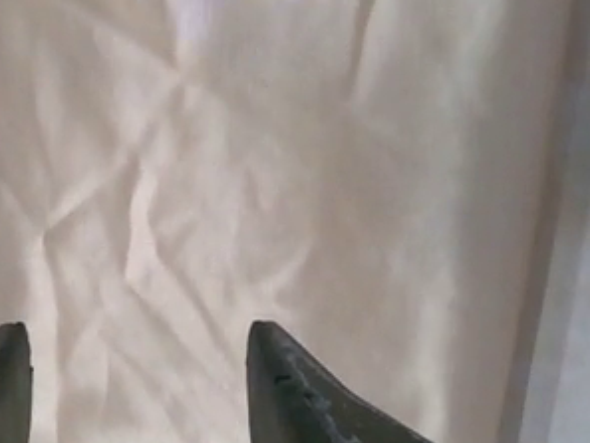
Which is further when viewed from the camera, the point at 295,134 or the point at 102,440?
the point at 102,440

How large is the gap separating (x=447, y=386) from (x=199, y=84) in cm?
9.3

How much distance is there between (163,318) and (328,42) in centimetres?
10.2

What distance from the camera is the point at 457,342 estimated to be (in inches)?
7.72

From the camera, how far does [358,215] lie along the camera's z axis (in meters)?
0.200

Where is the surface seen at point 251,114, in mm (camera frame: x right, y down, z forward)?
(-11, -26, 208)

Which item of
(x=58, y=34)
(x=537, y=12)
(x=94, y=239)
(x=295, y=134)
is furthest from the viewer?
(x=94, y=239)

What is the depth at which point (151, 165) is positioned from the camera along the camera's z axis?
0.233 metres

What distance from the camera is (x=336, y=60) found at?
19.0cm

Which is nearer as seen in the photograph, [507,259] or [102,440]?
[507,259]

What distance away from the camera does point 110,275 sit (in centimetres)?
25.8

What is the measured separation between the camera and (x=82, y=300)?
27.0cm

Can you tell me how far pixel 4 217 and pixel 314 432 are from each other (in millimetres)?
211

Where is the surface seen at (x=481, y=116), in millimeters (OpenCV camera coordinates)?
(36, -21, 176)

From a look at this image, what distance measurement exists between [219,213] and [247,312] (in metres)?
0.028

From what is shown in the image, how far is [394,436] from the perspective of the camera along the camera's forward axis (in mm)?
98

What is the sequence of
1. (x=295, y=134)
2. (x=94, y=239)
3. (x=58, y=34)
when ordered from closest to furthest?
(x=295, y=134)
(x=58, y=34)
(x=94, y=239)

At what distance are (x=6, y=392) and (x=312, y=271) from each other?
10.4cm

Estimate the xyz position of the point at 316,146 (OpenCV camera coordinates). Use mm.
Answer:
(4, -17, 200)

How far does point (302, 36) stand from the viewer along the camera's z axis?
19.3 centimetres

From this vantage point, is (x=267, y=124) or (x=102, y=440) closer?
(x=267, y=124)

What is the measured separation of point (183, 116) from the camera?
22.0 centimetres

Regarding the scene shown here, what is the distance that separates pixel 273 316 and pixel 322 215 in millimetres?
34
